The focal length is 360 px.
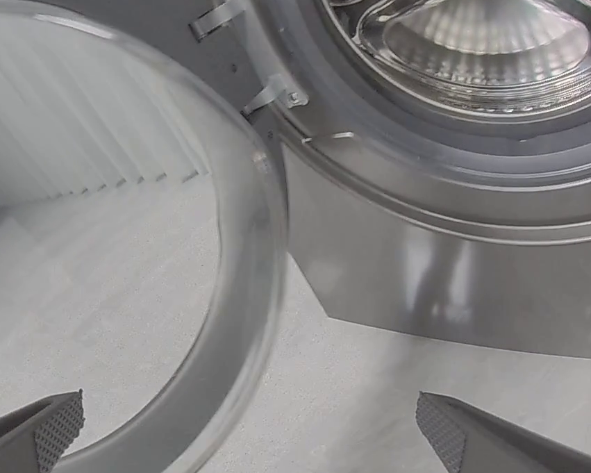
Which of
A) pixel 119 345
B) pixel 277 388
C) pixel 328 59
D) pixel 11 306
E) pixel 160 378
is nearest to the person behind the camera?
pixel 328 59

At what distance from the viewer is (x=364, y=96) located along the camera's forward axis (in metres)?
0.303

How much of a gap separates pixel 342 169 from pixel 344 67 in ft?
0.332

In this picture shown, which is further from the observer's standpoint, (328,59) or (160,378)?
(160,378)

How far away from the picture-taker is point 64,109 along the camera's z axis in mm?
1325

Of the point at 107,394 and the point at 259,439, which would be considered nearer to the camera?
the point at 259,439

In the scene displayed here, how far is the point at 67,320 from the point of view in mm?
995

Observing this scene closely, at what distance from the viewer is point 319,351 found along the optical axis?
0.604 m

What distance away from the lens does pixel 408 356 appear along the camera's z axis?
0.531m

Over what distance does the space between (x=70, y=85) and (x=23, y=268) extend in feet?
3.181

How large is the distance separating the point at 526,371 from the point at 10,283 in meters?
2.015

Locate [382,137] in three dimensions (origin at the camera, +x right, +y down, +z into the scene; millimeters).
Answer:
(76, -84, 305)

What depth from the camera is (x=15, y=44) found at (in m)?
1.125

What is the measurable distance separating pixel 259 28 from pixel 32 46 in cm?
143.8

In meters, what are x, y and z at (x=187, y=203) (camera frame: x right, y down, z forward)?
(-0.369, -0.112, 1.210)

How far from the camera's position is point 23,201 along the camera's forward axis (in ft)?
7.797

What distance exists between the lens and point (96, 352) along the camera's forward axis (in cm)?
83.1

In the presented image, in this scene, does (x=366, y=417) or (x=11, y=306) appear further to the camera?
(x=11, y=306)

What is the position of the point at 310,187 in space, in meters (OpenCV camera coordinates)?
(0.016, -0.052, 0.391)

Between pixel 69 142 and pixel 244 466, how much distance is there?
1.631 meters

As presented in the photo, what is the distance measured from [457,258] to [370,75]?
20.7 cm

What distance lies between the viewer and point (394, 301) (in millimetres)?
488

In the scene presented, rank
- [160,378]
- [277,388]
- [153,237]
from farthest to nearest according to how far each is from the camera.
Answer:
[153,237]
[160,378]
[277,388]
